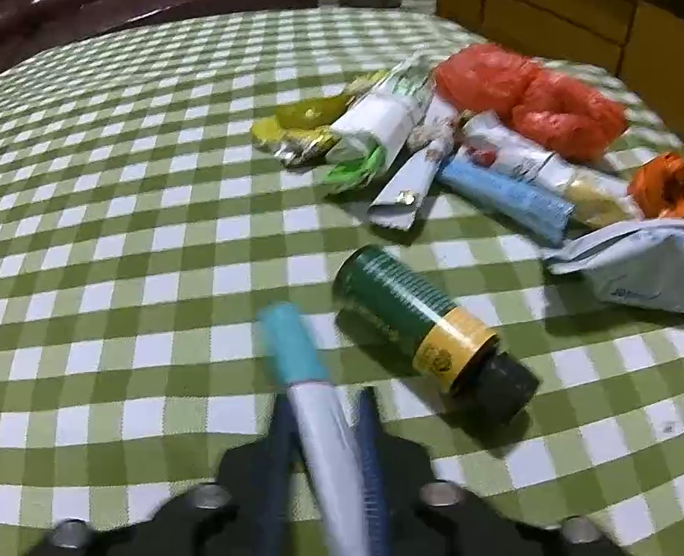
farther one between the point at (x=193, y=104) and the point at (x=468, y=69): point at (x=193, y=104)
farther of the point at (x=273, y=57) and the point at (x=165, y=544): point at (x=273, y=57)
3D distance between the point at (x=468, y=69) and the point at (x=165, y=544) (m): 0.229
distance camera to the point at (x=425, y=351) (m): 0.130
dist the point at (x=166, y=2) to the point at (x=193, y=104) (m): 1.616
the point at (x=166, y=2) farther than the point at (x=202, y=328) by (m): 1.286
